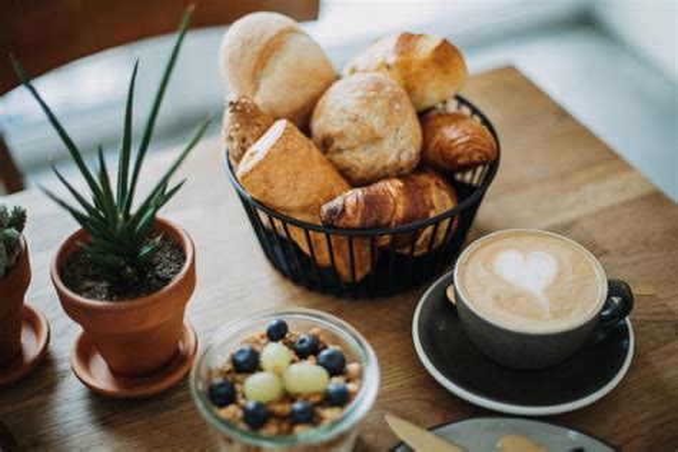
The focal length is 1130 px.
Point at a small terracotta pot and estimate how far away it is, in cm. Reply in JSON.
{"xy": [133, 318], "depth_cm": 78.6}
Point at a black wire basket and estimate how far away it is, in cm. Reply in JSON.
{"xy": [368, 245], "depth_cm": 90.0}
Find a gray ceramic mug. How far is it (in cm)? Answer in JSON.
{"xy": [542, 341], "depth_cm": 79.4}
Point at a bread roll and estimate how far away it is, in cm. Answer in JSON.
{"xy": [301, 192], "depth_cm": 88.2}
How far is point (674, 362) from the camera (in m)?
0.86
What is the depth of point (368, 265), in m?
0.91
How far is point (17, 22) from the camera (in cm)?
111.0
